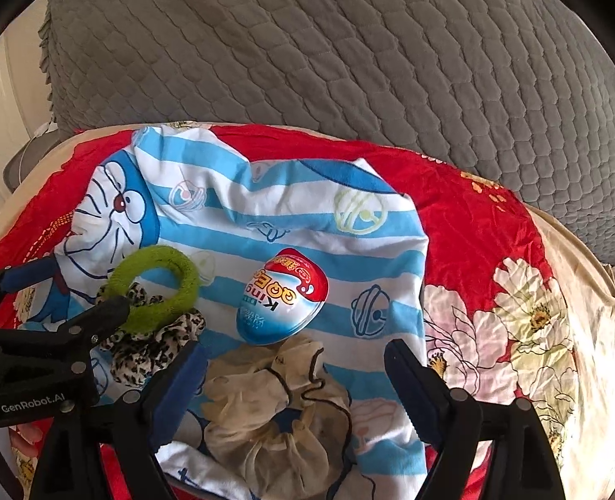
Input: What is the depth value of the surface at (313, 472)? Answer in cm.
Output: 8.7cm
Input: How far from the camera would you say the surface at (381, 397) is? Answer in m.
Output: 0.119m
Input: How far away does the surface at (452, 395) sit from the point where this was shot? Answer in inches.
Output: 2.5in
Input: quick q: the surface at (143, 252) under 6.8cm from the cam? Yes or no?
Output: No
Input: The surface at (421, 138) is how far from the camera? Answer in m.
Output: 0.377m
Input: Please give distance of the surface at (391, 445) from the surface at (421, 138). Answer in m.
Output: 0.432m
